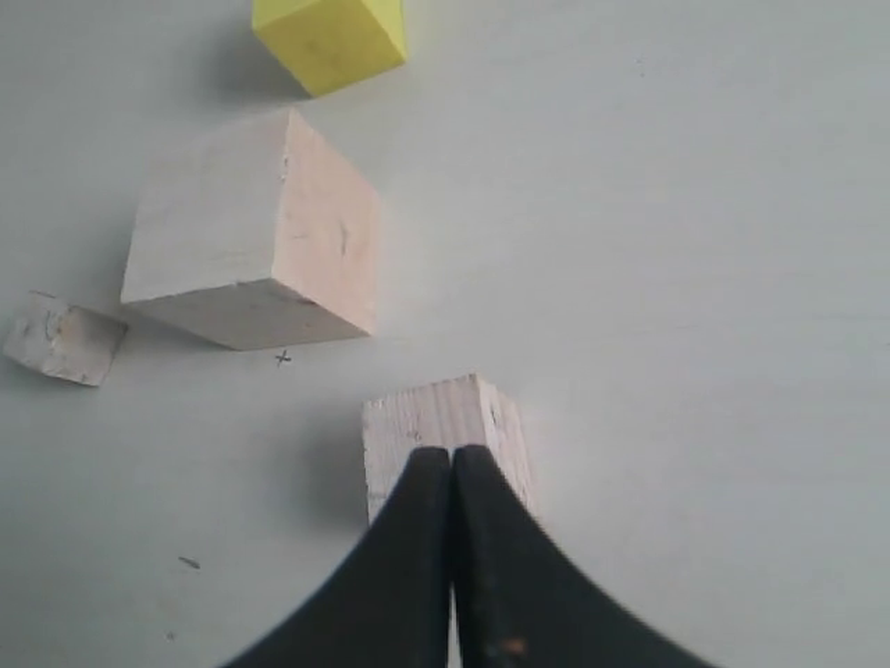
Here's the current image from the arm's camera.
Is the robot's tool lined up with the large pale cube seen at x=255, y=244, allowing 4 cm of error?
No.
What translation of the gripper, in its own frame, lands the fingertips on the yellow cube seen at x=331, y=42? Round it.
6 cm to the left, 8 cm up, 29 cm forward.
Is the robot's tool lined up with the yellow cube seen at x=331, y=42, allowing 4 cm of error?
No.
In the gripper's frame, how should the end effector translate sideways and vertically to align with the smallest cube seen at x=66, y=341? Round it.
20 cm to the left, 7 cm down.
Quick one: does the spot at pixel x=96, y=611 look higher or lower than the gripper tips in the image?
Lower.
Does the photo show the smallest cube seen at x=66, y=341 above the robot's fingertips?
Yes.
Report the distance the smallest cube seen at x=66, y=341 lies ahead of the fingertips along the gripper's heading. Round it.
Roughly 25 cm.
